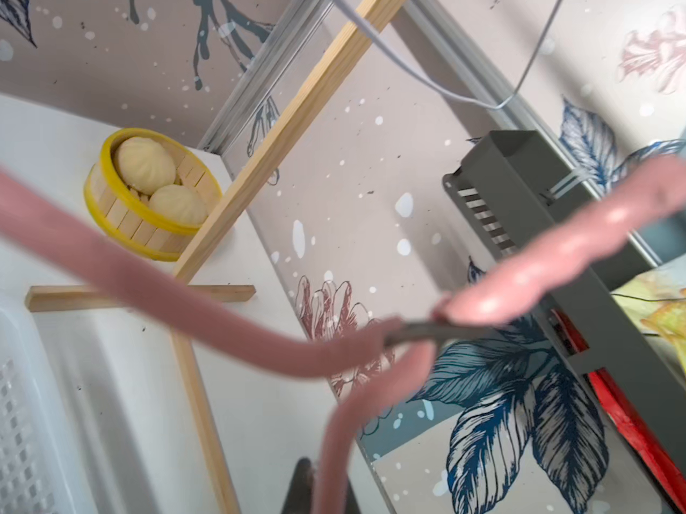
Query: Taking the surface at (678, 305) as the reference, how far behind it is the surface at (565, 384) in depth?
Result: 0.143 metres
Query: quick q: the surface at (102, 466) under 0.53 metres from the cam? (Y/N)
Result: Y
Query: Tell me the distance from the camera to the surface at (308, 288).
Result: 0.652 metres
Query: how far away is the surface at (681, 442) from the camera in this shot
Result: 0.270 metres
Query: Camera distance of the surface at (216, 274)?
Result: 0.524 metres
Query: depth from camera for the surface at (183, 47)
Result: 0.575 metres
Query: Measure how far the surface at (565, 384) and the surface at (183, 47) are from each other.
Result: 0.718 metres
